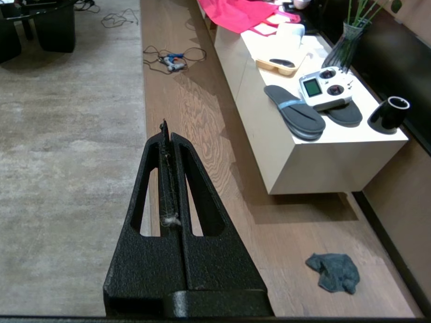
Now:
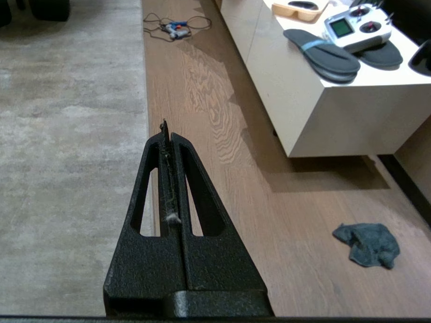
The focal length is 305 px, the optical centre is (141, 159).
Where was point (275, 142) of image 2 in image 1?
[260, 178]
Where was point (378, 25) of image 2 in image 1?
[341, 89]
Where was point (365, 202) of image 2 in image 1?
[336, 233]
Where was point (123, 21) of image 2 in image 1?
[124, 52]
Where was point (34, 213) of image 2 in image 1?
[49, 243]
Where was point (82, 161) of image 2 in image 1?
[89, 194]
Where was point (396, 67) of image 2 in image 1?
[357, 125]
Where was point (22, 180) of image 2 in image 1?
[37, 212]
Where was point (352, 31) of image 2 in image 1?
[321, 92]
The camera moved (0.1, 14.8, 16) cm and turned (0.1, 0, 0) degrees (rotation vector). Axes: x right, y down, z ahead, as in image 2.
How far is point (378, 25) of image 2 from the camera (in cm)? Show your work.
Same point in image 1: (341, 89)
Lens distortion: small
Without the rotation = (341, 89) rotated by (-0.1, 0, 0) degrees = (341, 90)
Parallax in y = 90 - 25 = 65 px
Pixels from centre = 90 - 159 = -69 px
Depth = (focal length · move down - pixels from centre · move ahead) / parallax = (305 · 14.8 - (-69) · 16) / 65 = (4514 - (-1104)) / 65 = 5618 / 65 = 86.4 cm
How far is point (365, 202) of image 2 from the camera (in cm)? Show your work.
Same point in image 1: (336, 233)
Lens distortion: small
Without the rotation = (336, 233) rotated by (-0.1, 0, 0) degrees = (336, 234)
Parallax in y = 234 - 202 = 32 px
Pixels from centre = 234 - 159 = 75 px
Depth = (focal length · move down - pixels from centre · move ahead) / parallax = (305 · 14.8 - 75 · 16) / 32 = (4514 - 1200) / 32 = 3314 / 32 = 103.6 cm
